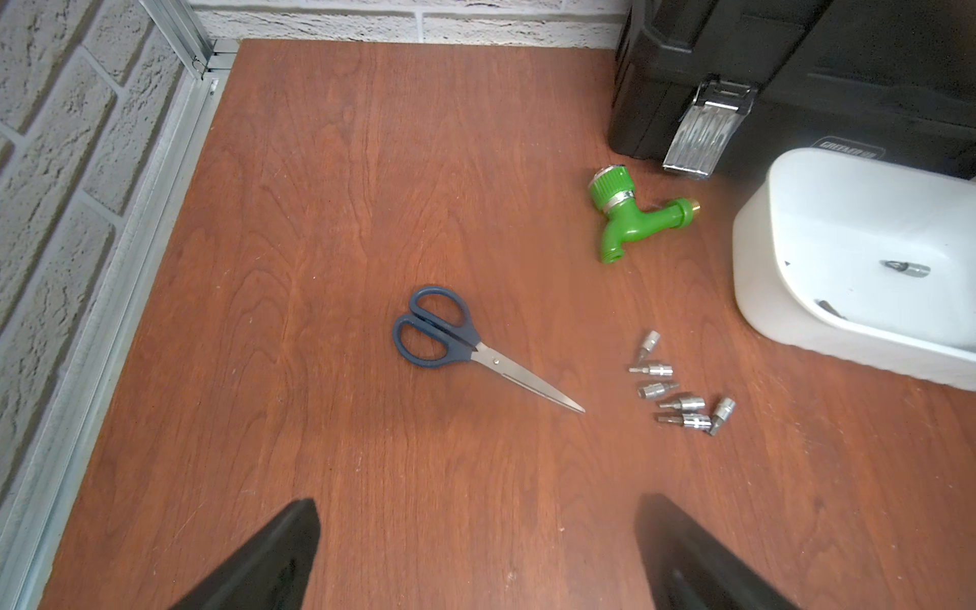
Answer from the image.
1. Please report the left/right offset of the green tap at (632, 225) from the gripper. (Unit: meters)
0.140 m right.
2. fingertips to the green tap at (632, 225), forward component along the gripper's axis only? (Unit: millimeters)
255 mm.
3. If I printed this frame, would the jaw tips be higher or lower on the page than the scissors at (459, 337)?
Lower.
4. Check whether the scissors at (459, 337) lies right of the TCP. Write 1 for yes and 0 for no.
0
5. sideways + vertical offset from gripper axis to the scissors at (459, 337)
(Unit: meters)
0.018 m left, then 0.059 m down.
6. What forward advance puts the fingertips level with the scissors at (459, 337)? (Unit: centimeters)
18.5 cm.
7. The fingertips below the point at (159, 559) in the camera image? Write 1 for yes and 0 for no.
0.
